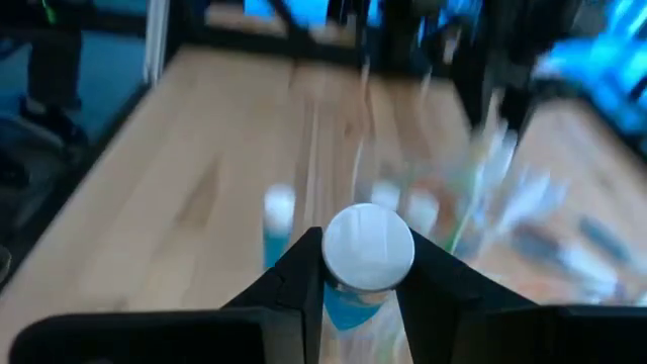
Can you tell me which is farther away, the small blue white-capped tube at <279, 201> or the white cap at <367, 237>?
=> It's the small blue white-capped tube.
Edge to edge, how wide is the white cap at <367, 237>? (Unit: cm)
=> It's about 2.1 cm across.
Please determine how far apart the white cap at <367, 237> and the small blue white-capped tube at <279, 201> are. (Unit: cm)
=> Estimated: 16.3 cm.
